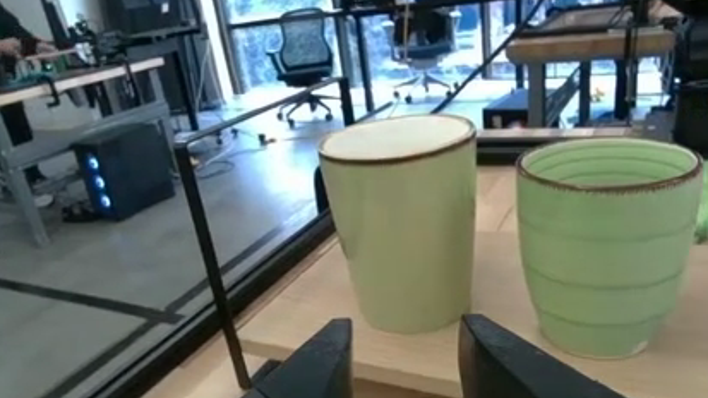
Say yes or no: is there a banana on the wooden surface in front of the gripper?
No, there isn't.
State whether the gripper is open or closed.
The gripper is open, with a gap between its two fingers.
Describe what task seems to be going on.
The gripper seems to be reaching toward the green cups on a wooden surface, perhaps to pick one up.
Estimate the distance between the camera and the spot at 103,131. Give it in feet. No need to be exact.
11
